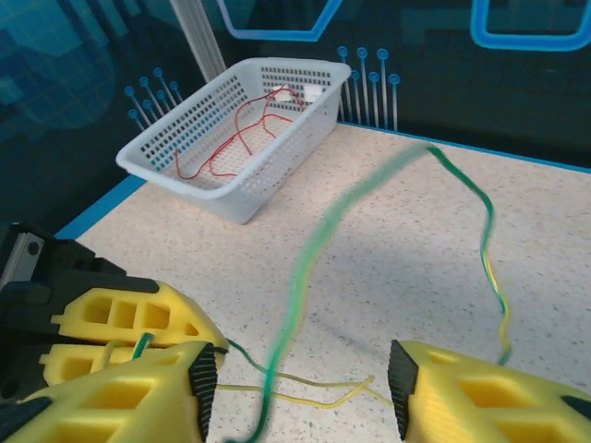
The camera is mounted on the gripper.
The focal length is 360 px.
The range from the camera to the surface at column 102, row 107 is 0.67 m.
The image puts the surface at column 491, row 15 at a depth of 0.43 m.
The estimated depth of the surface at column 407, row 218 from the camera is 0.49 m.
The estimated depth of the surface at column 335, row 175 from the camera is 0.58 m.
